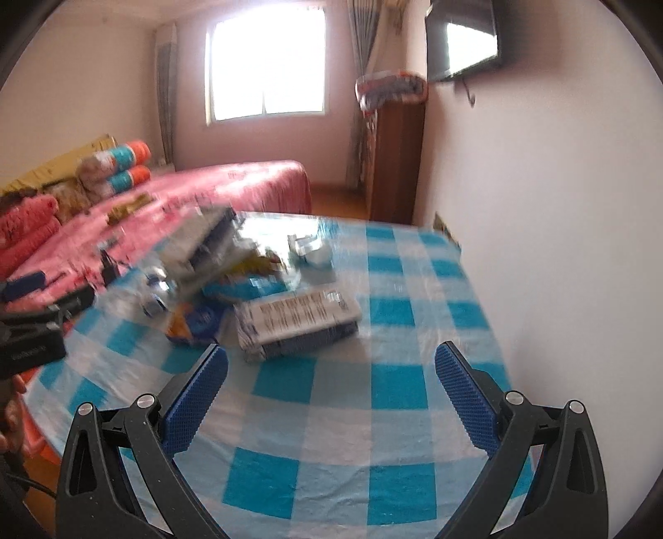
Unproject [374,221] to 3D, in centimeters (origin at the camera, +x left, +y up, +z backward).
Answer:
(-28.6, 37.0, -174.8)

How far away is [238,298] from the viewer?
0.943ft

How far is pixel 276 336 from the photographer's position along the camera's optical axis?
0.752ft

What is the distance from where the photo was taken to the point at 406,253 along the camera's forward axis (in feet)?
1.395

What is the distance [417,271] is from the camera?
37.9cm

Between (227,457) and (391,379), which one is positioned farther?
(391,379)

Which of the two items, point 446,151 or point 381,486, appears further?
point 446,151

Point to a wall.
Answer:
(559, 207)

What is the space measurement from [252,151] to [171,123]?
119.5 cm

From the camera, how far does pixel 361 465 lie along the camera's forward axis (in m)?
0.158

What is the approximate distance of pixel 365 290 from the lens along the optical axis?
0.339 m

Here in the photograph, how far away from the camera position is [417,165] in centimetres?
149.6

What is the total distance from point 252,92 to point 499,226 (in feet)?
9.315

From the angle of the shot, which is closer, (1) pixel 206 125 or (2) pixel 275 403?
(2) pixel 275 403

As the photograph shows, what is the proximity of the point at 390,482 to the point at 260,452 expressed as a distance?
10.6 cm

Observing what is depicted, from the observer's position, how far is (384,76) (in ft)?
3.777

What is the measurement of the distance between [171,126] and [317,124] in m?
1.818

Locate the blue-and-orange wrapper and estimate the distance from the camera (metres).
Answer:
[194, 325], 0.252 metres

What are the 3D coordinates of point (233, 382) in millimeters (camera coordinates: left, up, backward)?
(95, -103, -215)
